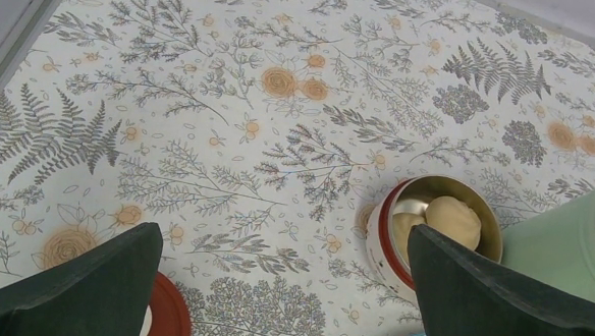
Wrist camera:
Question: Of the two, pixel (431, 160) and pixel (215, 316), which is closest to the camera?
Answer: Pixel (215, 316), it seems.

Question: How far does pixel (460, 277) lie from the point of view of this shot? I need it in millimetres.
Answer: Pixel (460, 277) sits about 105 millimeters away.

Question: camera to pixel (215, 133) distance pls
I need it in millimetres.
Answer: 435 millimeters or so.

Question: How far is pixel (112, 215) from me, looking through this camera? I need it in millimetres.
Answer: I'd say 379 millimeters.

Question: Is pixel (84, 78) farther from the camera than pixel (214, 334), or is it the other way around?
Answer: Pixel (84, 78) is the farther one.

Question: If you stretched a string from pixel (460, 277) straight to pixel (214, 334), how long would it be? I need it in millimetres.
Answer: I get 297 millimeters.

